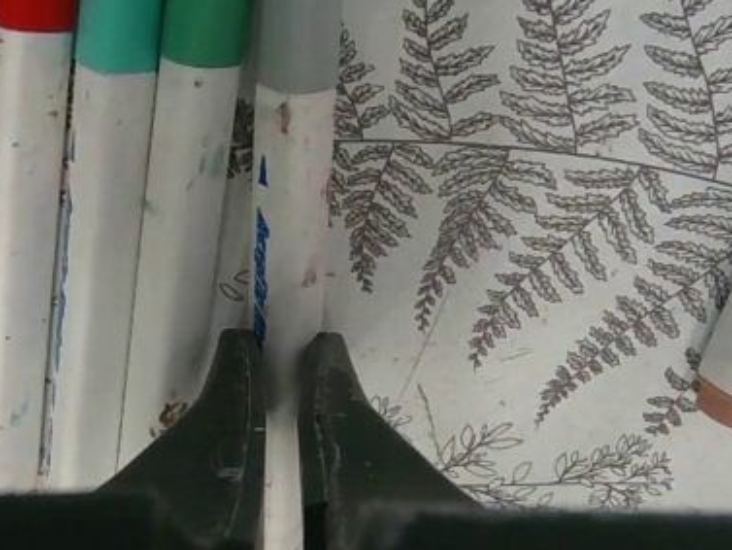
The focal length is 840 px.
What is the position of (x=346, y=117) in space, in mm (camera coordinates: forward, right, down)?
(138, -4, -26)

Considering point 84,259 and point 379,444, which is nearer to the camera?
point 379,444

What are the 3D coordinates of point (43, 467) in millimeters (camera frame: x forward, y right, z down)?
(153, -60, 36)

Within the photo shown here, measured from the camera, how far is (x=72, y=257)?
0.438ft

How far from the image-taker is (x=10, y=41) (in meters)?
0.118

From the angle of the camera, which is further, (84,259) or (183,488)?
(84,259)

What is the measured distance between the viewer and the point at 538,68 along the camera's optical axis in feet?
0.452

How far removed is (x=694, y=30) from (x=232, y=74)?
7.4 cm

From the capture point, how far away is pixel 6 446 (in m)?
0.145

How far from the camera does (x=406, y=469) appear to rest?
0.291 ft

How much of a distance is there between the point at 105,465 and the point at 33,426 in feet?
0.049

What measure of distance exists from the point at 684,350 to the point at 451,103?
6.5 cm

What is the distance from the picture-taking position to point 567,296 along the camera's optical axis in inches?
6.06

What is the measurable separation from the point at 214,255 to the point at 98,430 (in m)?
0.038

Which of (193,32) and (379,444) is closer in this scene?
(379,444)

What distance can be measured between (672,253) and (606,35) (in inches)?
1.61

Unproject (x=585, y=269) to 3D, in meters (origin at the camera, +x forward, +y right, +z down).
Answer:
(0.152, 0.038, -0.001)

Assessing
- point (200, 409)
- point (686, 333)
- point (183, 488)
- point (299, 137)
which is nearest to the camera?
point (183, 488)

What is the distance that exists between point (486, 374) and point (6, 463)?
0.291 ft

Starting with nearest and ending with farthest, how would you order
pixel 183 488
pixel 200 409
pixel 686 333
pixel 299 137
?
pixel 183 488, pixel 200 409, pixel 299 137, pixel 686 333

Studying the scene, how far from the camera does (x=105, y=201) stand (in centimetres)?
13.0

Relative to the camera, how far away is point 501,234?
14.8 cm

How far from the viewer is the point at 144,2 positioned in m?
0.120
